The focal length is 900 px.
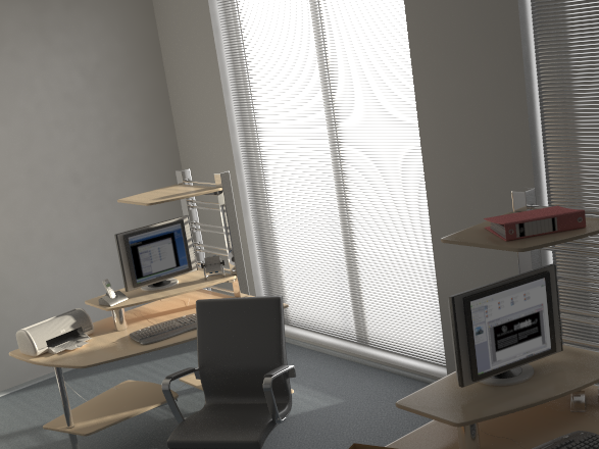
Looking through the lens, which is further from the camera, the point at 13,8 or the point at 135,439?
the point at 13,8

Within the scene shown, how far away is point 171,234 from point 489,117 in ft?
6.96

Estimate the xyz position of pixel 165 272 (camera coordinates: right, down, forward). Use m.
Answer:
(-0.86, 0.31, 5.81)

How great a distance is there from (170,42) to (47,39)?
1008 mm

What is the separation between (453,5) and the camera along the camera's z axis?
506 cm

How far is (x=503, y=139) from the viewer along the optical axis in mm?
5027

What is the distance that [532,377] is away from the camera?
145 inches

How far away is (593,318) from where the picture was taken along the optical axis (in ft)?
16.3

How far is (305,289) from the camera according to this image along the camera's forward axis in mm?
6892

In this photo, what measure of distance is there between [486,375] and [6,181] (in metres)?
4.41

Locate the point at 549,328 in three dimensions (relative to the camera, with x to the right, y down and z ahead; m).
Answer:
(1.02, 0.42, 3.73)

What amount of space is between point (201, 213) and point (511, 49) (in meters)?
3.53

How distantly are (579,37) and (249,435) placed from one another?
2.56 metres

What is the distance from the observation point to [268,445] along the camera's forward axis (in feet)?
17.7

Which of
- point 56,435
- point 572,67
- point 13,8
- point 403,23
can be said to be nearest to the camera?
point 572,67

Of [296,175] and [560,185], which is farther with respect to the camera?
[296,175]

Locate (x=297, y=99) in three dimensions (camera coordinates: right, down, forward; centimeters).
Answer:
(-2, -88, 641)

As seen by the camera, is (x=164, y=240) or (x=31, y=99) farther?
(x=31, y=99)

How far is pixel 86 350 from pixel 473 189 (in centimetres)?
246

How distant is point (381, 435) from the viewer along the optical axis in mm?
5329

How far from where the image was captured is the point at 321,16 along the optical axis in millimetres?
5992

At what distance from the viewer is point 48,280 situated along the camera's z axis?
23.1 feet

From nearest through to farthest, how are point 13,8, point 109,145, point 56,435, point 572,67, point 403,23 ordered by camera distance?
point 572,67 < point 403,23 < point 56,435 < point 13,8 < point 109,145
